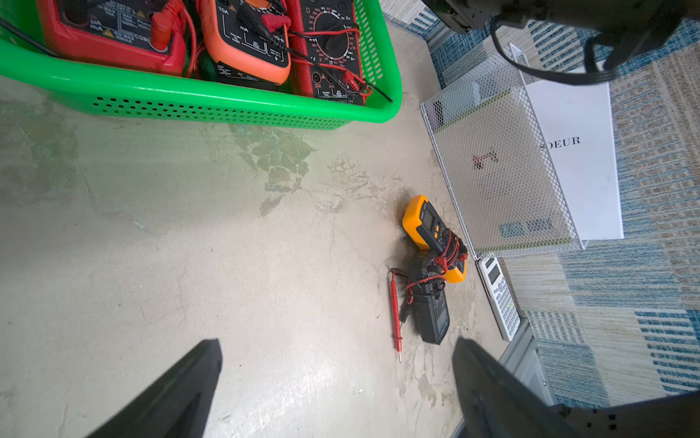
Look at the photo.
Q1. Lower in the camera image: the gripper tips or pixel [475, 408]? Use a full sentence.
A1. Pixel [475, 408] is lower in the camera image.

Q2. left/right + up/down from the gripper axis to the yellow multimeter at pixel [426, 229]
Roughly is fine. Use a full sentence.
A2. The alignment correction needed for the yellow multimeter at pixel [426, 229] in the gripper frame is 14 centimetres right and 10 centimetres down.

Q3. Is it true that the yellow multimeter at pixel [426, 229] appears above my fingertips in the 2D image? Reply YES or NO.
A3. YES.

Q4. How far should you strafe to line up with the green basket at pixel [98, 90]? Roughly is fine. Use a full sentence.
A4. The side offset from the fingertips to the green basket at pixel [98, 90] works out to 13 centimetres left.

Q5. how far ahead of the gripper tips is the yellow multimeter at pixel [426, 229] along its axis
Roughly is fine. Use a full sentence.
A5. The yellow multimeter at pixel [426, 229] lies ahead of the gripper tips, along the gripper axis, by 26 centimetres.

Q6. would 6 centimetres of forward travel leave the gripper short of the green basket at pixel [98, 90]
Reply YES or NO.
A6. YES

